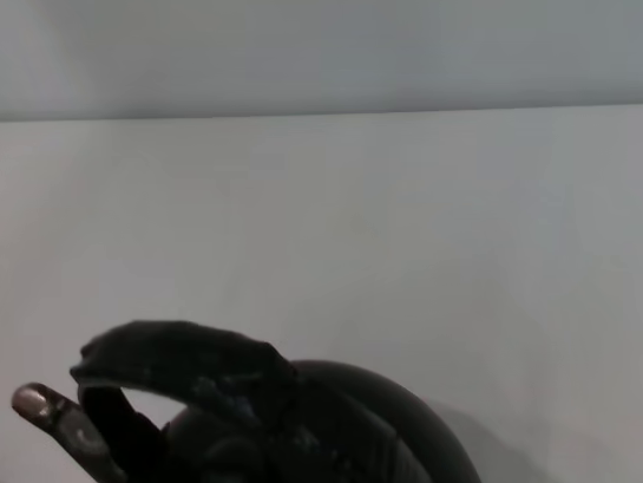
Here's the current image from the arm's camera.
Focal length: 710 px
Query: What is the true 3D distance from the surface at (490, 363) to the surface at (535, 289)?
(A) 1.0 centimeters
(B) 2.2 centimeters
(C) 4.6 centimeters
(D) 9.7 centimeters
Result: C
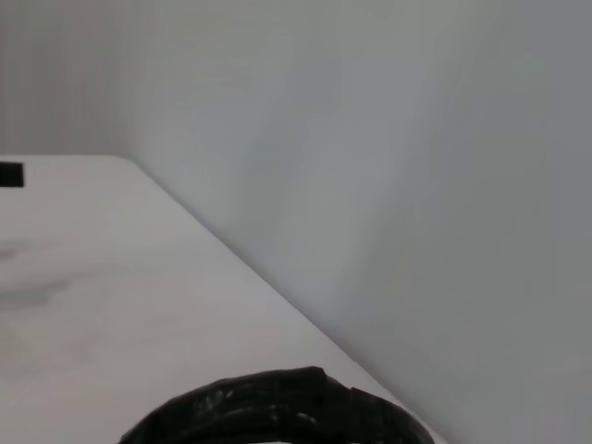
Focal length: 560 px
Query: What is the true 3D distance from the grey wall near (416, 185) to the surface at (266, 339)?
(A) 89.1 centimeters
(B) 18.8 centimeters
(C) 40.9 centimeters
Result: B
